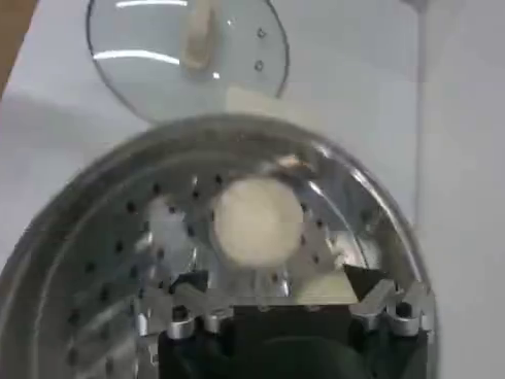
<question>Width across the baozi, please. In metres, please. Number only.</question>
<answer>0.071</answer>
<question>Tell me the distance from the viewpoint to the baozi. In metres, please. Number only.</question>
<answer>0.251</answer>
